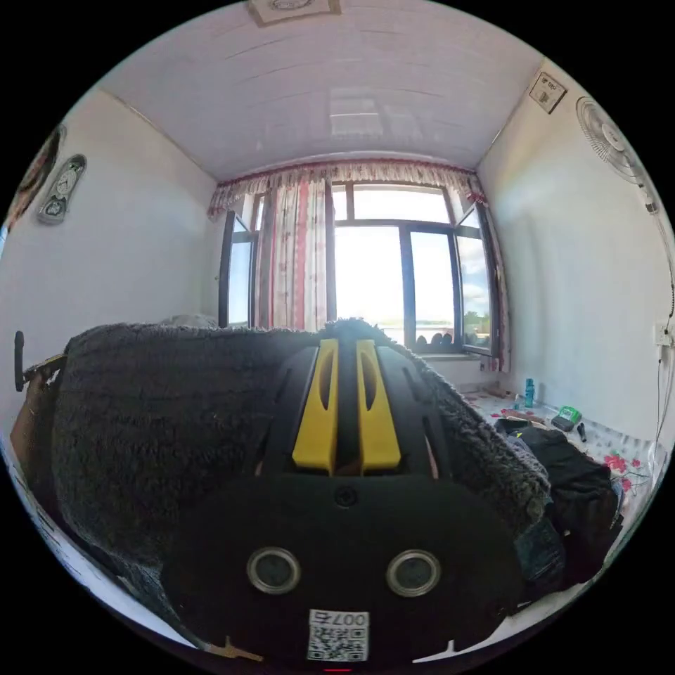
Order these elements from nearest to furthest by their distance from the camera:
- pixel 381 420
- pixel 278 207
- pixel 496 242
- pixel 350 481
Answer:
pixel 350 481, pixel 381 420, pixel 496 242, pixel 278 207

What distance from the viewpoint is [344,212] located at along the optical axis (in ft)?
7.043

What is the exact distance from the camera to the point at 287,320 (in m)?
2.092

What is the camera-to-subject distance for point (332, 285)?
2.055 metres

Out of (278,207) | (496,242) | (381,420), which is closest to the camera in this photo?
(381,420)

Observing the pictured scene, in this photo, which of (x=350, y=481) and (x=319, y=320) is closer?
(x=350, y=481)

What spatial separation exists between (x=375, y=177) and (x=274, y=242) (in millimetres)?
1424

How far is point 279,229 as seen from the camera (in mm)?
2026

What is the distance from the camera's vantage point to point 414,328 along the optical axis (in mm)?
2149

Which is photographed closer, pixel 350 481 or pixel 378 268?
pixel 350 481

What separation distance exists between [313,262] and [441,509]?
221.1 centimetres

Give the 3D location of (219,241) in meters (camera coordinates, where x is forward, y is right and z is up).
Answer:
(2.102, -1.498, 1.311)

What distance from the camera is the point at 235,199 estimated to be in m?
1.999

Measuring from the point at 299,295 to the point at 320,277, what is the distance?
0.297 meters

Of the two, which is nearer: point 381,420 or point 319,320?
point 381,420

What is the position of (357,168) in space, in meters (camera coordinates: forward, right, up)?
(1.824, 0.251, 2.091)

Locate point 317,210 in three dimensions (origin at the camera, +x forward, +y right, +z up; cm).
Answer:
(195.9, -21.6, 150.6)

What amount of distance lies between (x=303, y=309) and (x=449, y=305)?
1699 mm

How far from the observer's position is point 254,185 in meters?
1.968

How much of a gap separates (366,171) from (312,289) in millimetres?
1591

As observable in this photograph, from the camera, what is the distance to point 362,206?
7.005 ft

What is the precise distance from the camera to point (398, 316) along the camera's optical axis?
2175 mm

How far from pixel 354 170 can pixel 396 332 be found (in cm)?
202.0
